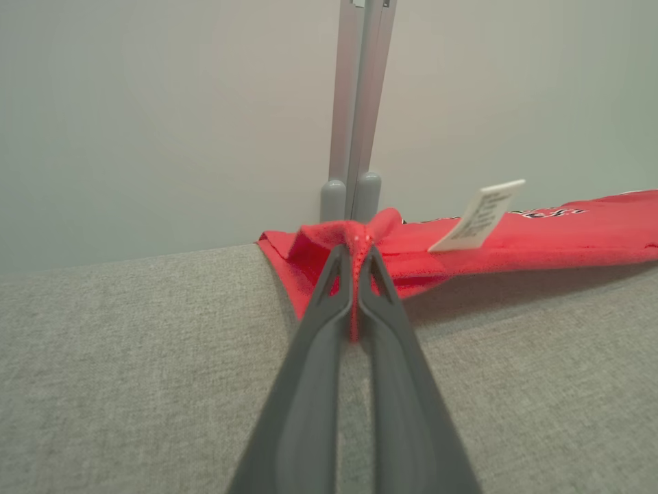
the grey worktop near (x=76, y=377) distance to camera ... 5.1 inches
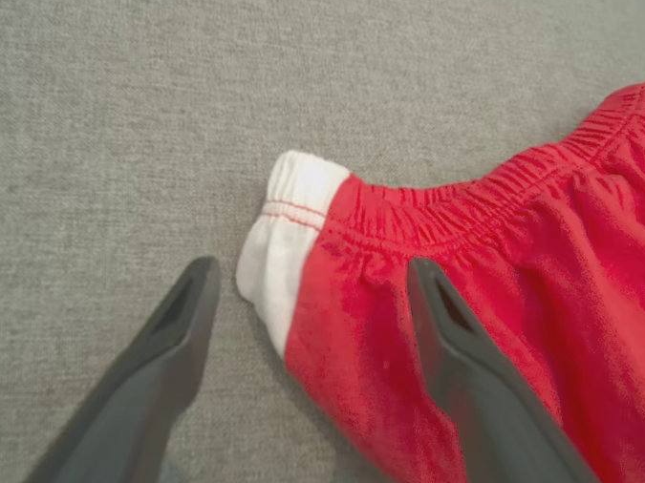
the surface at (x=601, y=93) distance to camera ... 8.7 inches
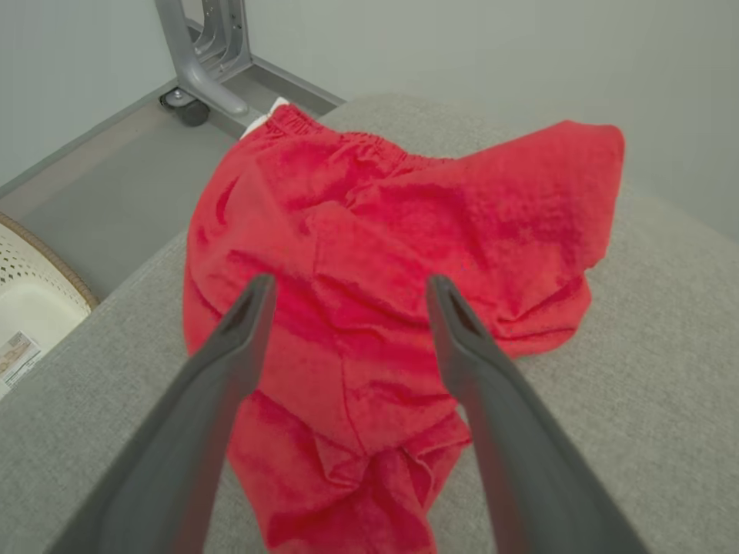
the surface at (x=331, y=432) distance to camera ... 5.0 inches
